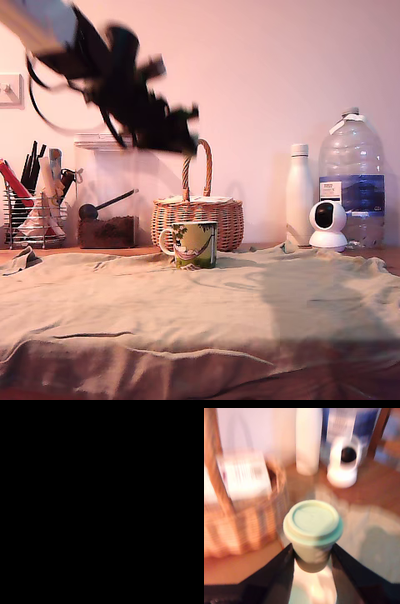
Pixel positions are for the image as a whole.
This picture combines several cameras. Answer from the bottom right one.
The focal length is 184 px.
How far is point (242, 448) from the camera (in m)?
0.483
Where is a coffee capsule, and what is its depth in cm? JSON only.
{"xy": [312, 529], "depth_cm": 10.1}
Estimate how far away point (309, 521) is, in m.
0.105
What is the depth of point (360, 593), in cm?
7.0
